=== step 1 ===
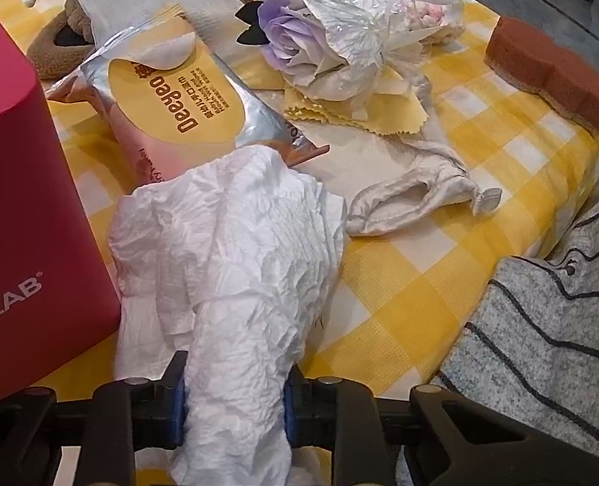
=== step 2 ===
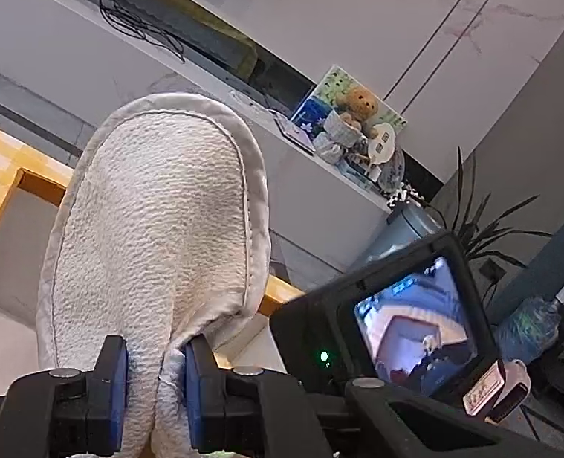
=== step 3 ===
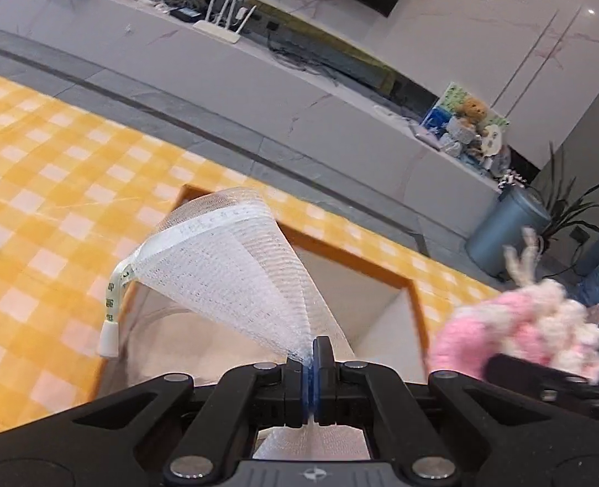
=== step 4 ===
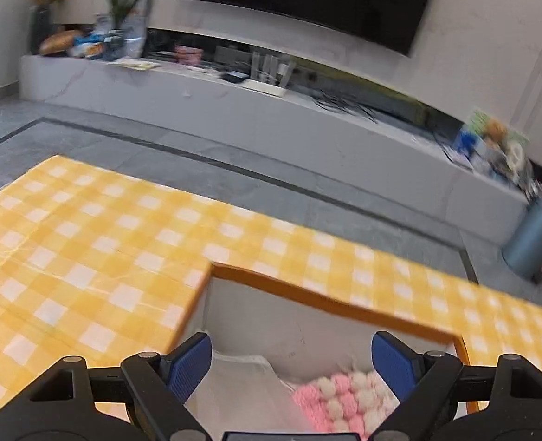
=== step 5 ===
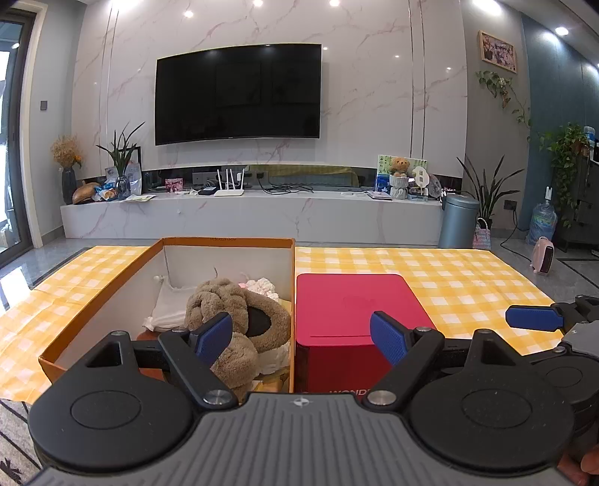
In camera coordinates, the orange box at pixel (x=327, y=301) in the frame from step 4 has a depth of twenty-five centimetres.
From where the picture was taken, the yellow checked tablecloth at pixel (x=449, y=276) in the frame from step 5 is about fifty-six centimetres away.
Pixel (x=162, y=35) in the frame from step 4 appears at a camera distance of one hundred seventy-one centimetres.
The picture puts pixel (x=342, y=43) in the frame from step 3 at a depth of one hundred seventy centimetres.
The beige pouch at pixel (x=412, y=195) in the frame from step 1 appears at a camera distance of twenty-two centimetres.
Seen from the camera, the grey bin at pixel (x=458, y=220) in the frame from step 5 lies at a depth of one hundred fifty-nine centimetres.
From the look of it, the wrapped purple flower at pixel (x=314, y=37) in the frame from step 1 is twenty-one centimetres from the camera.
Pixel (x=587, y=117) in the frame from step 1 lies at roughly thirty-one centimetres from the camera.
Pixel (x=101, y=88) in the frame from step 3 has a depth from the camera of one hundred forty-one centimetres.
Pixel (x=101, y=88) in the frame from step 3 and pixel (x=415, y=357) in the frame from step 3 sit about one hundred fifty-seven centimetres from each other.
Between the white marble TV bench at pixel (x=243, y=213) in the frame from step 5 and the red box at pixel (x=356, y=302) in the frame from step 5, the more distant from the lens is the white marble TV bench.
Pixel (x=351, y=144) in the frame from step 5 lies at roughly one hundred eighty-six centimetres from the camera.
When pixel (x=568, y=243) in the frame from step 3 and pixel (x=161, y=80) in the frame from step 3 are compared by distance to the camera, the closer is pixel (x=161, y=80) in the frame from step 3.
